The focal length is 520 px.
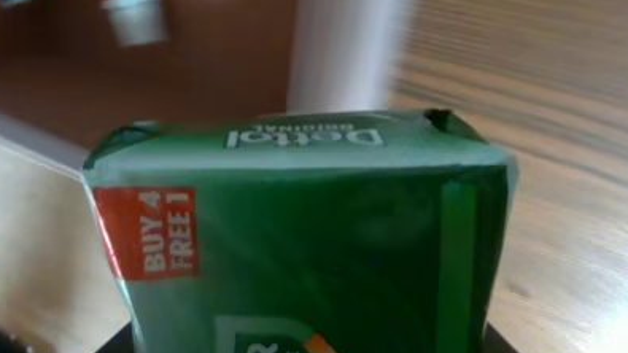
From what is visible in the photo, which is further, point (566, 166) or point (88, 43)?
point (88, 43)

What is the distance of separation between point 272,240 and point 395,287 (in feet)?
0.053

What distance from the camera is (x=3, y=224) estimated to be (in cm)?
39.8

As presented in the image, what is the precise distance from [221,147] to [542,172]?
182mm

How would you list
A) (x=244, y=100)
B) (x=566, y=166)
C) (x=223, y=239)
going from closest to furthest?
1. (x=223, y=239)
2. (x=566, y=166)
3. (x=244, y=100)

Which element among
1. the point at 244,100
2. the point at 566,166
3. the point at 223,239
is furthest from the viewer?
the point at 244,100

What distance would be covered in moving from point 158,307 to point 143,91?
8.62 inches

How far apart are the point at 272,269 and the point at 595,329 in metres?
0.222

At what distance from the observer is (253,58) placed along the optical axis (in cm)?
24.0

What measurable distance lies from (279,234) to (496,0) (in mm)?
165

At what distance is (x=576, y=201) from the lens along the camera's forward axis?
213mm

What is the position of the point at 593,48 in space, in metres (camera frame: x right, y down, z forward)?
(0.099, -0.046, 0.186)

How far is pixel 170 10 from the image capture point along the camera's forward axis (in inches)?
9.67

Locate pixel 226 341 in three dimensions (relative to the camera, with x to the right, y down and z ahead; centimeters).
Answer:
(-1.1, 2.0, 6.4)

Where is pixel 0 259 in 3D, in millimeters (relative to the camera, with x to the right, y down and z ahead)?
(-265, 71, 423)

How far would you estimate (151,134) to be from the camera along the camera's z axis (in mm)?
67

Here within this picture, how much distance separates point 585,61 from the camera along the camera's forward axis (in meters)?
0.189

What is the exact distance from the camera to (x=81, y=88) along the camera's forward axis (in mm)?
243

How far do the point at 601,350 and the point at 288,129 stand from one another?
22.7 cm

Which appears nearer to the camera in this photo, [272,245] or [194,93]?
[272,245]

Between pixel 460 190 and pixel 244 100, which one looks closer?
pixel 460 190

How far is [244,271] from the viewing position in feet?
0.202

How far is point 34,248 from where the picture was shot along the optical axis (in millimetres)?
394
